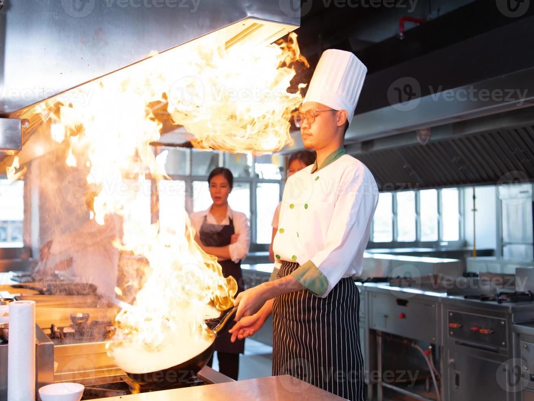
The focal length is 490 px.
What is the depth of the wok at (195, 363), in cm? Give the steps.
Edge pixels: (130, 379), (236, 309)
Real size: about 39.8 cm
Size in the image = sqrt((236 - 130)^2 + (379 - 309)^2) = 127 px
Depth = focal length * real size / size in the image = 490 * 39.8 / 127 = 153.6 cm
